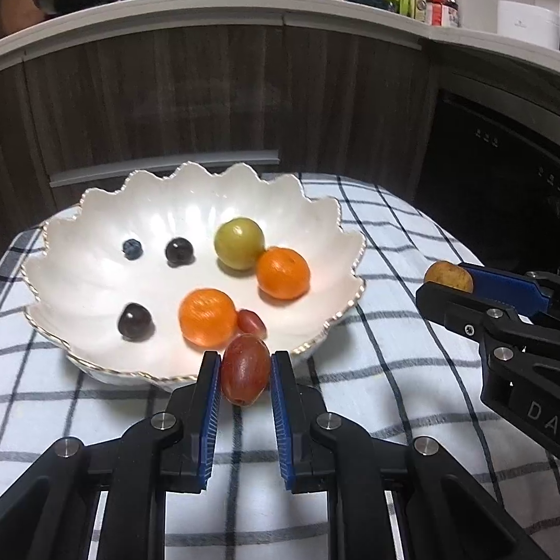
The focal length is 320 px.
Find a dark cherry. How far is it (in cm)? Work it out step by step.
Location: (134, 321)
Opposite edges: (120, 315), (150, 330)
Size in pixels = √((150 - 120)² + (330 - 315)²) = 34 px
True size ≈ 2.6 cm
Depth = focal length × true size / size in pixels = 320 × 2.6 / 34 = 24.5 cm
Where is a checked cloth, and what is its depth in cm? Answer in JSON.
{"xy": [244, 540], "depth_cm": 14.0}
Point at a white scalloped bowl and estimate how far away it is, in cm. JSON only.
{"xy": [82, 281], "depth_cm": 27.7}
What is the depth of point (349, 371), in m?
0.233
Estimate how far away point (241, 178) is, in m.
0.361
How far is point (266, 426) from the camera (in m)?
0.202
